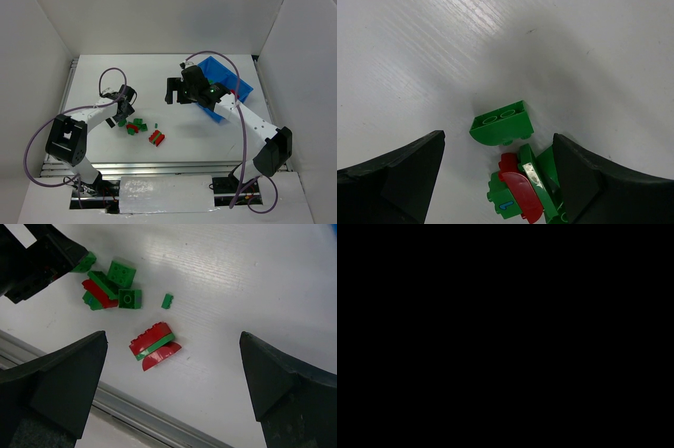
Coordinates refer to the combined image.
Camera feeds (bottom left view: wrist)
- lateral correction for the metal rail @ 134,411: left
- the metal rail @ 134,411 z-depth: 42 cm
